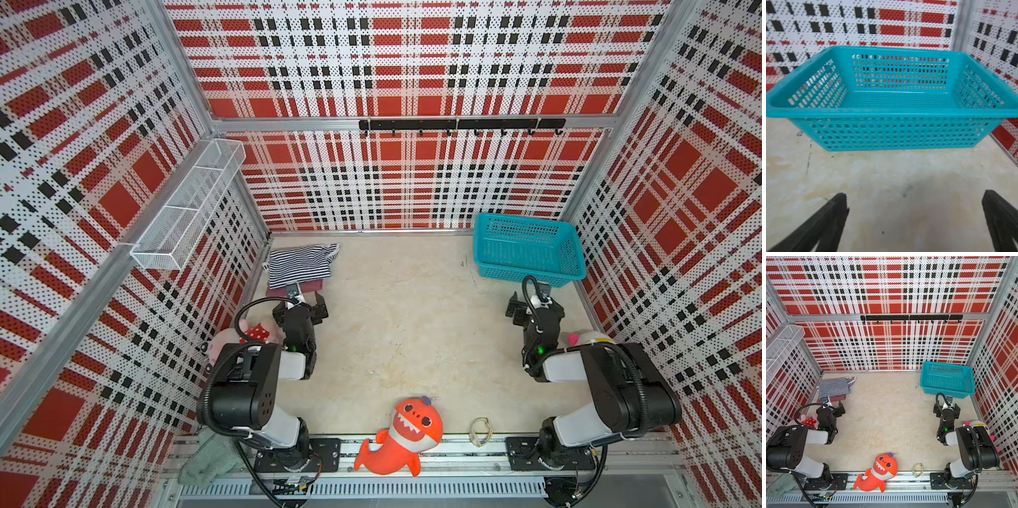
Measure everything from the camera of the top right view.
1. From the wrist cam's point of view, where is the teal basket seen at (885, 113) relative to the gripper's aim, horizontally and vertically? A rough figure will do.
Move the gripper 34 mm to the left and 21 mm up.
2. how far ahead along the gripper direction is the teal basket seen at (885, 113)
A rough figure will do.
Something like 100 mm.
